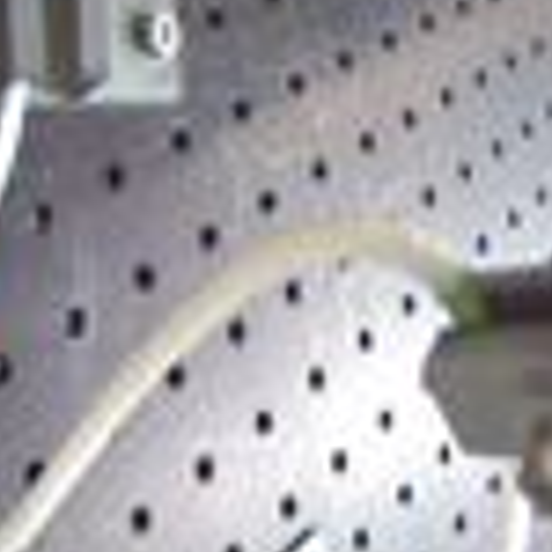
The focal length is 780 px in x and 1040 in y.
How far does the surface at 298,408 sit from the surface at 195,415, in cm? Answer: 4.0 cm
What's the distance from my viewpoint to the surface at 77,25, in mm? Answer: 202 mm
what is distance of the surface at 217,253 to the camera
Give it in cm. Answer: 24.3 cm
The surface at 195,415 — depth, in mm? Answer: 236 mm
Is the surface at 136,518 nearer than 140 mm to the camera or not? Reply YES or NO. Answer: NO
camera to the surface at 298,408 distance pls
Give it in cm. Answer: 25.9 cm
